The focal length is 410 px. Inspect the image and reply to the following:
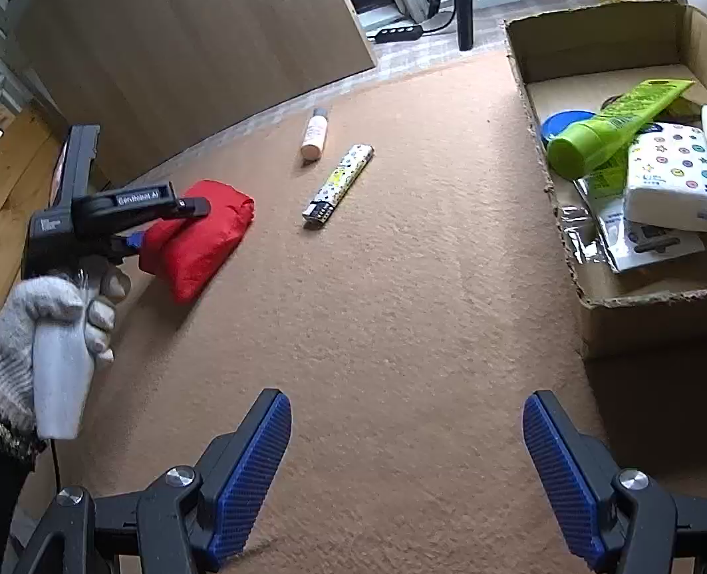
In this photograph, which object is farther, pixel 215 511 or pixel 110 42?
pixel 110 42

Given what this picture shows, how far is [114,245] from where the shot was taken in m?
0.329

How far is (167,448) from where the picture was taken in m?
0.291

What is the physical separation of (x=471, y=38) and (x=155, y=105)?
0.464 metres

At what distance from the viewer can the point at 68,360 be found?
24.2cm

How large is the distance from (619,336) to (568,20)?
0.259 metres

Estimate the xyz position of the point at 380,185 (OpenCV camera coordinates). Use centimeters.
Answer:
(2.0, -8.1, 32.0)

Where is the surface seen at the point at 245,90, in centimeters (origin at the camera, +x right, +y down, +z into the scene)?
(-15.2, -26.3, 49.8)

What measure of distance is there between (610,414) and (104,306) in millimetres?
339

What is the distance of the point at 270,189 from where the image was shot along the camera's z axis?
15.58 inches

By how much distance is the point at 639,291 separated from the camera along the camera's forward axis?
0.575 ft

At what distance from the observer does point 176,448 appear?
0.940ft

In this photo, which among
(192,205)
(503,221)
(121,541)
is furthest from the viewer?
(192,205)

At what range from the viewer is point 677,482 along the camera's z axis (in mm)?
128

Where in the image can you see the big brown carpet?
[403,359]

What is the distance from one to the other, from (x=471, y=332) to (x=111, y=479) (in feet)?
1.138

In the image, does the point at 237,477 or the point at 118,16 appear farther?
the point at 118,16

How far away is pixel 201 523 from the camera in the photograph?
68mm
